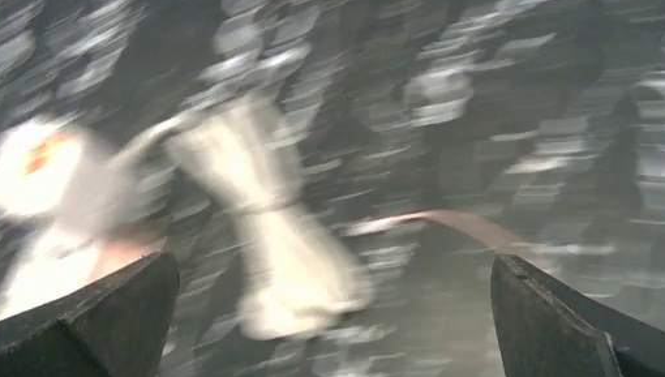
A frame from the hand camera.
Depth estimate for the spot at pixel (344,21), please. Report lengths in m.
0.447 metres.
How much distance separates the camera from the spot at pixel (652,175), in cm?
35.1 centimetres.
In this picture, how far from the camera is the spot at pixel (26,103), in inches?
19.5 inches.
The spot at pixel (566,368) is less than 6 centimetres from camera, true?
Nope.
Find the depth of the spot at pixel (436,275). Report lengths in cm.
36.3 centimetres.
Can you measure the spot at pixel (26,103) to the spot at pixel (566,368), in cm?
51.3 centimetres.
